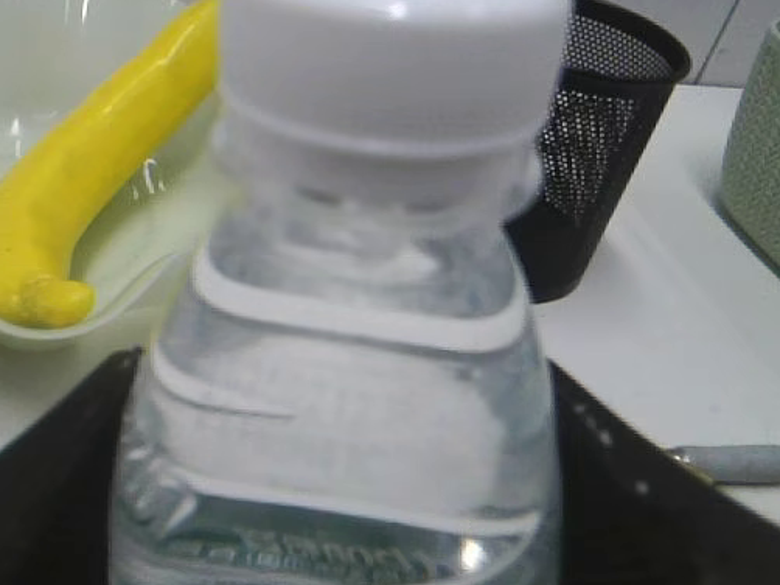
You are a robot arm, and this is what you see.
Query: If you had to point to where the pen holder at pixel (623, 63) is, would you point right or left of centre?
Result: Right
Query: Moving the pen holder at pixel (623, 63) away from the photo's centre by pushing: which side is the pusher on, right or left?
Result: Left
